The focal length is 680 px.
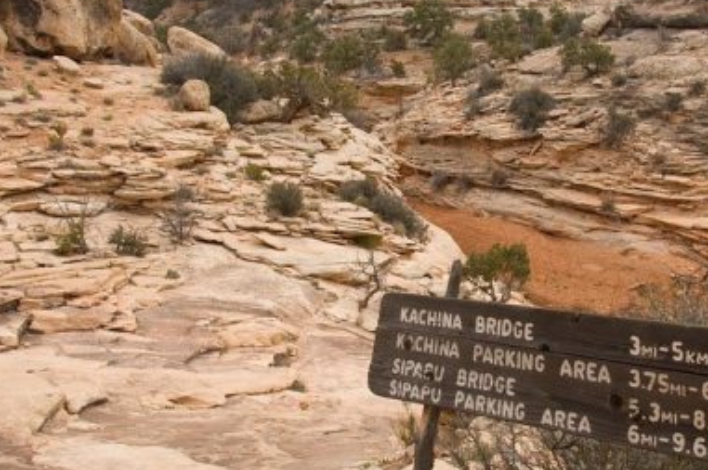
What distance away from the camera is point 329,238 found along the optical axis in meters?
12.3

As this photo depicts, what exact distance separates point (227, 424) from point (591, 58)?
18133mm

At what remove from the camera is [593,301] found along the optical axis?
14.3 m

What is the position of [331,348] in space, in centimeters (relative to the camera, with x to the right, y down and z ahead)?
(-26, 141, 852)

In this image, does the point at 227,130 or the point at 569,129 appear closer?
the point at 227,130

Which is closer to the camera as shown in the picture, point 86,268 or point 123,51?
point 86,268

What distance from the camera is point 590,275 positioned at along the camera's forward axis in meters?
15.5

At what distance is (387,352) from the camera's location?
287 cm

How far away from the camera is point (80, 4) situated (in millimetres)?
18403

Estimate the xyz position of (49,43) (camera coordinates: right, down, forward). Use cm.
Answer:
(-745, -472, 1794)

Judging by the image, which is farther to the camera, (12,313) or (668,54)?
(668,54)

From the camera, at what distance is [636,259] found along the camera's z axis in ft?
51.3

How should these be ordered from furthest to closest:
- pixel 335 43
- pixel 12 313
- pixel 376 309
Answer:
1. pixel 335 43
2. pixel 376 309
3. pixel 12 313

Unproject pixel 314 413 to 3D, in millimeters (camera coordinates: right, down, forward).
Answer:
(-359, 1712, 6573)

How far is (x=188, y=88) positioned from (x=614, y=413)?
49.6ft

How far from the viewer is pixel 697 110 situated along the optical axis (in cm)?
1724

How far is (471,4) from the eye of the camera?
3195cm

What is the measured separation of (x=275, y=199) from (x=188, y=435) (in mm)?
7370

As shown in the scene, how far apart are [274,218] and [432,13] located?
19652 mm

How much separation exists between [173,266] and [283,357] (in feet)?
10.5

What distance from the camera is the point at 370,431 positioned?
623 cm

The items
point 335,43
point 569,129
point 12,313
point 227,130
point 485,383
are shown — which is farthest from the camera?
point 335,43

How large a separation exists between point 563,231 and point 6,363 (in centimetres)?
1401
